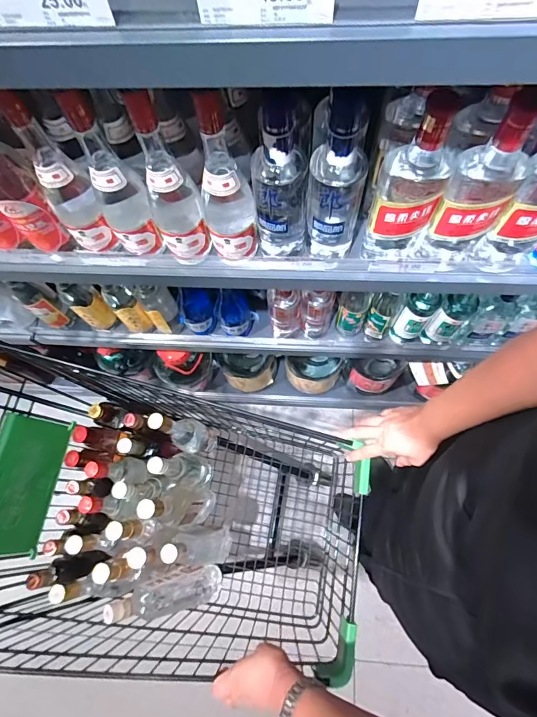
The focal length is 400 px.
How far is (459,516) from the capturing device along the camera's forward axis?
16.28 inches

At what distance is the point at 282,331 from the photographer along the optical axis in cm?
92.5

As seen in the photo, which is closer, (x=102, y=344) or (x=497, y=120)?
(x=497, y=120)

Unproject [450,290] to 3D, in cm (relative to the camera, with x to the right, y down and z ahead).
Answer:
(28.9, -10.7, 62.9)

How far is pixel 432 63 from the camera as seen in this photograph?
308 mm

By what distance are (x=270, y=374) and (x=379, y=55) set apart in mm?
984

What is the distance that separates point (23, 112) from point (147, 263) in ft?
0.81

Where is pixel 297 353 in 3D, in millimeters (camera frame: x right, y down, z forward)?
(70, -13, 968)

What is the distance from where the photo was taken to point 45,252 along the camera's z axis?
63.1 centimetres

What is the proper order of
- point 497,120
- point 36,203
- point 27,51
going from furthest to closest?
point 36,203 → point 497,120 → point 27,51

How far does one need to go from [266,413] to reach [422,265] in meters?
0.92

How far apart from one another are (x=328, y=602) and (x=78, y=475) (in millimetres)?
593

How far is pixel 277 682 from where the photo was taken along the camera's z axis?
1.627ft

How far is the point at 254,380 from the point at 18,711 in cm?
114.2

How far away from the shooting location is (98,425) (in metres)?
0.90

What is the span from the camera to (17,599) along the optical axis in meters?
0.77

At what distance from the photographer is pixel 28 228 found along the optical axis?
573mm

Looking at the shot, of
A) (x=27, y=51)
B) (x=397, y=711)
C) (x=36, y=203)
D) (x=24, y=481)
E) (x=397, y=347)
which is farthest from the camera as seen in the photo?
(x=397, y=711)

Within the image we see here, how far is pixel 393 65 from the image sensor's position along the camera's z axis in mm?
311

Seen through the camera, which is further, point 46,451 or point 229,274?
point 46,451

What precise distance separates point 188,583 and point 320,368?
640mm

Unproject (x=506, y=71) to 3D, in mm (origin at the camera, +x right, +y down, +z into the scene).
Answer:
(185, -223, 309)

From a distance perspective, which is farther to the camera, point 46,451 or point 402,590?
point 46,451
